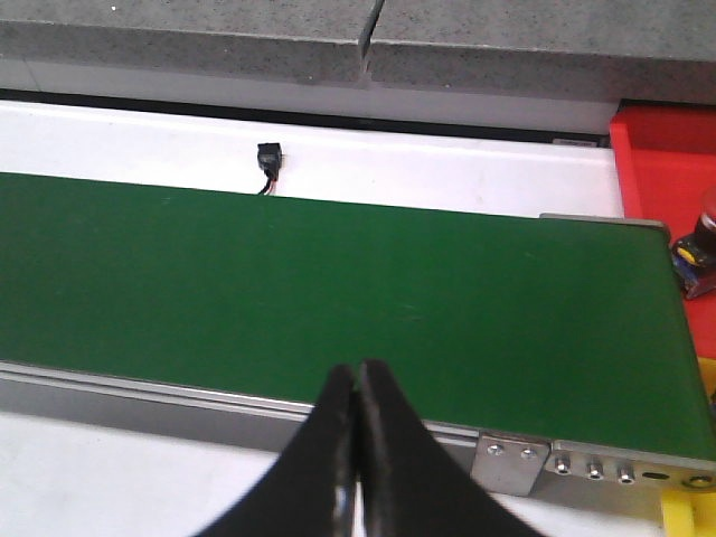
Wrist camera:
the surface at [518, 49] vs the surface at [172, 271] depth delta - 10.0 centimeters.
3D dist the surface at [558, 206] to the surface at [172, 271] - 30.9 centimeters.
larger camera distance the surface at [715, 233] or the surface at [552, 421] - The surface at [715, 233].
